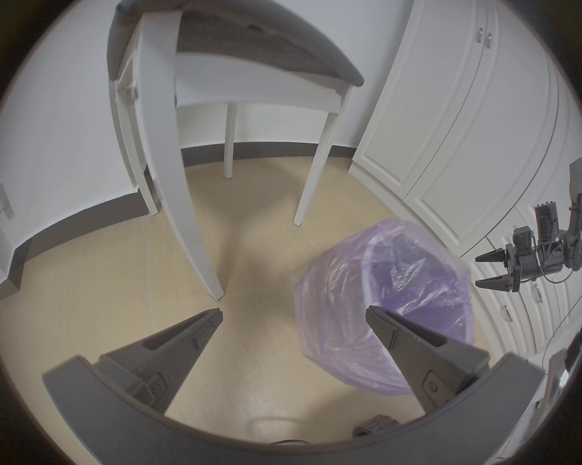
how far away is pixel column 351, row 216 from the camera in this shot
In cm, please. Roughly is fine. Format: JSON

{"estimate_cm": 64}

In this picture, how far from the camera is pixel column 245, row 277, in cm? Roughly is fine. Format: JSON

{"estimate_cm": 37}

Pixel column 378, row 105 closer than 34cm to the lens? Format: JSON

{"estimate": false}

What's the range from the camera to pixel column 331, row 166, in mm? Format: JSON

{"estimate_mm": 937}

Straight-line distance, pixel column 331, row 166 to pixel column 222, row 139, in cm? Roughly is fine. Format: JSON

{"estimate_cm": 66}

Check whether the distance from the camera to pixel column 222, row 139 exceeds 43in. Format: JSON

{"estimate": false}

